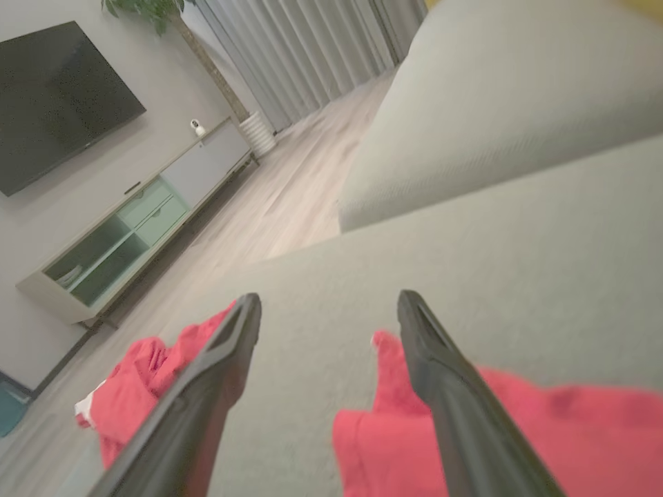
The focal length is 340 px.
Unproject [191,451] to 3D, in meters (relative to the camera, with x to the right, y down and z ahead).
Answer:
(-0.026, 0.037, 0.059)

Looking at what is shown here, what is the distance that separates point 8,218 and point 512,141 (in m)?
2.523

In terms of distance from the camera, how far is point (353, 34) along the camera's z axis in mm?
3403

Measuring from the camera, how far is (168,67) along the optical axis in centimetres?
312.4

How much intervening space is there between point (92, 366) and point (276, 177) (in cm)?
169.5

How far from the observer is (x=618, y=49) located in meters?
0.482

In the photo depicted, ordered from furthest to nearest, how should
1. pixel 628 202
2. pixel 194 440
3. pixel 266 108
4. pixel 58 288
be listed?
pixel 266 108, pixel 58 288, pixel 628 202, pixel 194 440

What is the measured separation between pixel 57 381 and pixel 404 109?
2.245 m

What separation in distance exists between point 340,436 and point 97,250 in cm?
230.9

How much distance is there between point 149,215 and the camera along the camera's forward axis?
2.268 metres

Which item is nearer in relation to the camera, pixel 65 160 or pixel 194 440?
pixel 194 440

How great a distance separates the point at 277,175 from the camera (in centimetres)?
261.4

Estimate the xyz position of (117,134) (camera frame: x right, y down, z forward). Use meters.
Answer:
(-1.612, -0.853, 2.562)

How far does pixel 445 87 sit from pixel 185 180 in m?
2.283

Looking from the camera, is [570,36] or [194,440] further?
[570,36]

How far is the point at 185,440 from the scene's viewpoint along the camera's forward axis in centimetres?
5.9

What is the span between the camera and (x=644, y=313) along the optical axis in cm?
17.0

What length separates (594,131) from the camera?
427 millimetres

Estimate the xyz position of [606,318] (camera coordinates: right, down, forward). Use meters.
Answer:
(0.147, 0.037, 0.178)

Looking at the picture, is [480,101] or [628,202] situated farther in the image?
[480,101]

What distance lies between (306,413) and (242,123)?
3.582 meters

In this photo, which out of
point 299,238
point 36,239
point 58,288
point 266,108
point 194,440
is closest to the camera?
point 194,440

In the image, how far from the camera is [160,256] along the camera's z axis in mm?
2690
